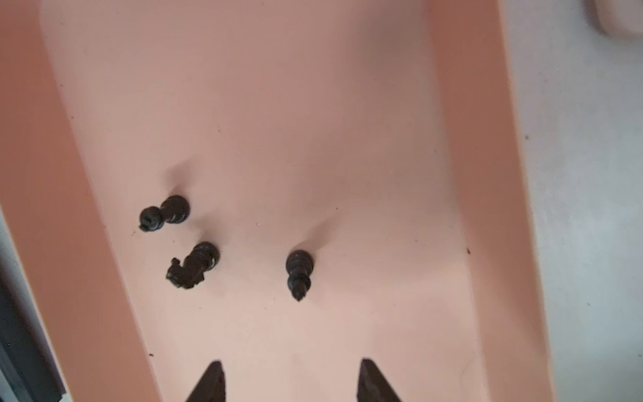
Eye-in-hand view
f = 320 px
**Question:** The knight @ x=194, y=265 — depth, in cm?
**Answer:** 13.6 centimeters

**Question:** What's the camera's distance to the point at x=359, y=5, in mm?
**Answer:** 129 millimeters

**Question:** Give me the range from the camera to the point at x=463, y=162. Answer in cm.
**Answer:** 13.4 centimeters

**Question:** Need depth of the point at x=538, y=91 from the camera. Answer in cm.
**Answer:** 13.3 centimeters

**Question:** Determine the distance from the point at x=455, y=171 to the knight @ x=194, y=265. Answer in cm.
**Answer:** 11.6 centimeters

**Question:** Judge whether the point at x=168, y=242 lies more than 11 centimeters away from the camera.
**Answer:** Yes

